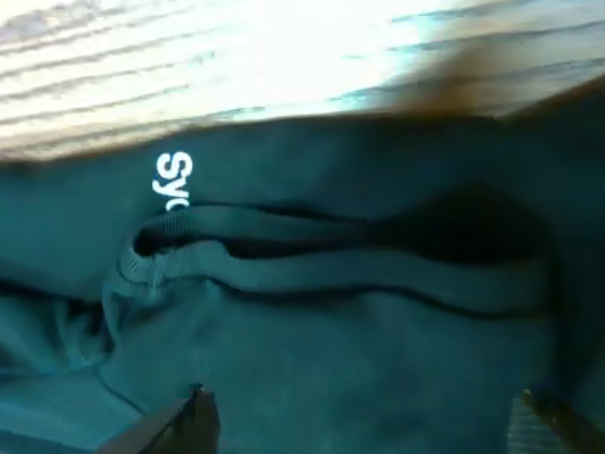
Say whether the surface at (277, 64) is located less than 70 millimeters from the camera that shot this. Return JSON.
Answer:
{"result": false}
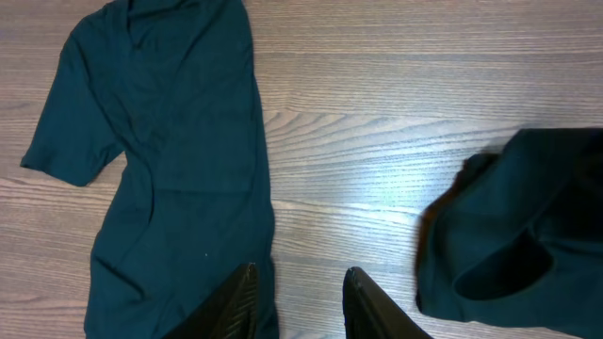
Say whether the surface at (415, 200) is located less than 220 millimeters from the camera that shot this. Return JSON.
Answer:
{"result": false}
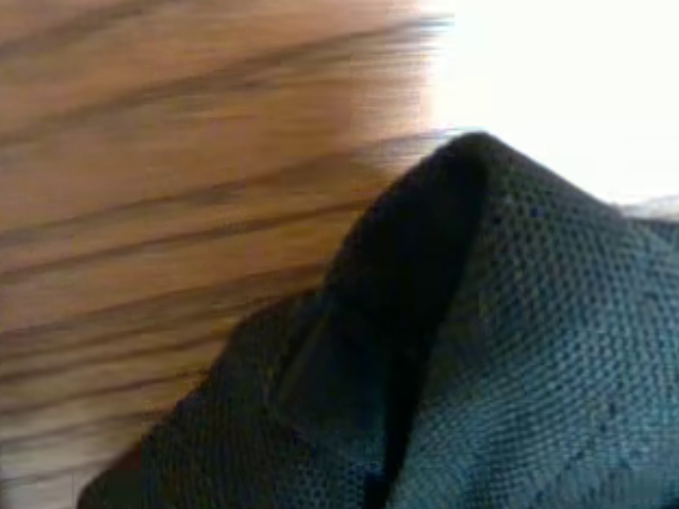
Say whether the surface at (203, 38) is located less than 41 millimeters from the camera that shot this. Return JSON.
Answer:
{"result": false}
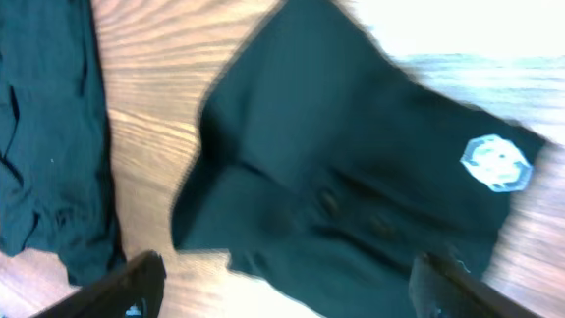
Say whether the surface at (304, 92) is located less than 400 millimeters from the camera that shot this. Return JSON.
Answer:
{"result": true}
